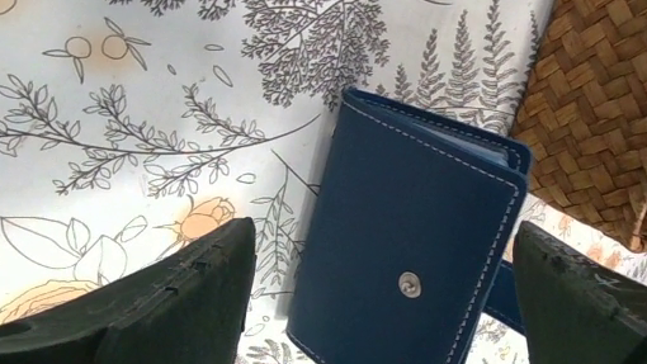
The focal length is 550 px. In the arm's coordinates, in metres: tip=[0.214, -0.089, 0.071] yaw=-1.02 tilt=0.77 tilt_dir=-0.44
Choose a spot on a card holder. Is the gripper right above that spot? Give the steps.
Card holder: pixel (402, 274)
Going straight down, the gripper lands at: (268, 147)
Error right in the image ≈ 0.022 m
Error up in the image ≈ -0.037 m
Image right, in the arm's axes = (cos(yaw), sin(yaw)) = (cos(-1.02), sin(-1.02)) = (0.523, -0.852)
Image up, in the arm's axes = (-sin(yaw), cos(yaw)) = (0.852, 0.523)
Move = error right × image right + error up × image up = 0.022 × (0.523, -0.852) + (-0.037) × (0.852, 0.523) = (-0.020, -0.038) m
New position = tip + move = (0.214, -0.089) + (-0.020, -0.038) = (0.194, -0.127) m
Length of the move = √((-0.020)² + (-0.038)²) = 0.043 m
Lined up (within 0.02 m)? 0.043 ≥ 0.02, so no
